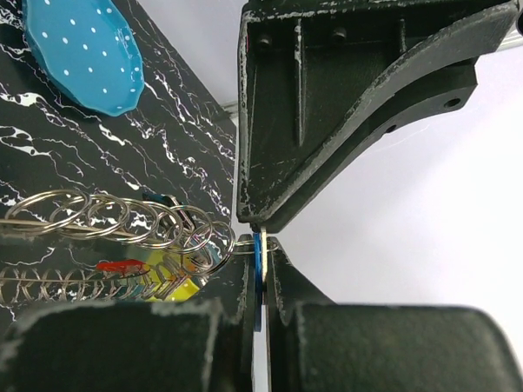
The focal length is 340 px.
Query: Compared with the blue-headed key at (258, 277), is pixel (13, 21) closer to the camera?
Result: nope
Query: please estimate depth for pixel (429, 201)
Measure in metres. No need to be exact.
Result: 0.68m
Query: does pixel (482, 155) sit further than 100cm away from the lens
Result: nope
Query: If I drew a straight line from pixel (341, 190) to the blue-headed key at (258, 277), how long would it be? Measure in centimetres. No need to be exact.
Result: 69cm
